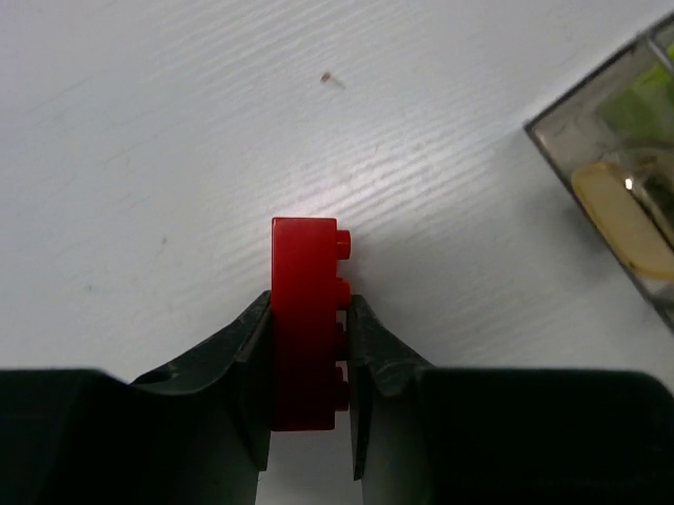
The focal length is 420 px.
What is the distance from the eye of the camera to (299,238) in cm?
12.6

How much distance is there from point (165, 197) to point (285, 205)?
47 millimetres

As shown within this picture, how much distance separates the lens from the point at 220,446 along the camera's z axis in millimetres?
71

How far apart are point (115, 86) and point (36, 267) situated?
79mm

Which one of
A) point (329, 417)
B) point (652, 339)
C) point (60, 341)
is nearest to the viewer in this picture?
point (329, 417)

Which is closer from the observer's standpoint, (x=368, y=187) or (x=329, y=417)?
(x=329, y=417)

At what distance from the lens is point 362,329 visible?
0.345 ft

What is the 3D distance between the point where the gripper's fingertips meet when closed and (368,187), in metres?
0.046

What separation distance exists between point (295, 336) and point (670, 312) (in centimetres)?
12.8

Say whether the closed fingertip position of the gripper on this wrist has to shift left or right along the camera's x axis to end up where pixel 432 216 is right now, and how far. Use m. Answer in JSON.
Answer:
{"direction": "right", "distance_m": 0.043}

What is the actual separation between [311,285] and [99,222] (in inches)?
3.73

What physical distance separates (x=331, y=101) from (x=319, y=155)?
0.020 metres

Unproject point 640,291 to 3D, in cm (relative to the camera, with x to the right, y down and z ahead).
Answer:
(11.0, 1.2, 14.4)

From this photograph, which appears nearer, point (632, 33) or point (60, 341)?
point (632, 33)

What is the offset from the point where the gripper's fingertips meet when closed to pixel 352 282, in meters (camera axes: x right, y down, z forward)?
(0.014, -0.007, 0.004)

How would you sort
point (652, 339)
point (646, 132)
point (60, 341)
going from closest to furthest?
point (646, 132) < point (652, 339) < point (60, 341)

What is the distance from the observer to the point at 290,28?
152 mm

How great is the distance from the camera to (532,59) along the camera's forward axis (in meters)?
0.145

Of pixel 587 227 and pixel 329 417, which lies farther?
pixel 587 227

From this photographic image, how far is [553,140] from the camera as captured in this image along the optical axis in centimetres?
13.8

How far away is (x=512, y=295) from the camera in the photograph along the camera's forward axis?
14.8cm

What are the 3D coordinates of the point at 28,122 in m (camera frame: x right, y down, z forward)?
(-0.119, -0.053, 0.162)

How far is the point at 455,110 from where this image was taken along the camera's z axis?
0.148m

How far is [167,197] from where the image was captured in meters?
0.158

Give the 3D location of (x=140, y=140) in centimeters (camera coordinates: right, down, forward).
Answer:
(-7.3, -4.5, 15.9)

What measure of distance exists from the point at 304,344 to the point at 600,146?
0.103 m

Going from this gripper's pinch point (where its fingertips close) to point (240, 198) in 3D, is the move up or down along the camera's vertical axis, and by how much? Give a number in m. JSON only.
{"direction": "up", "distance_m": 0.039}
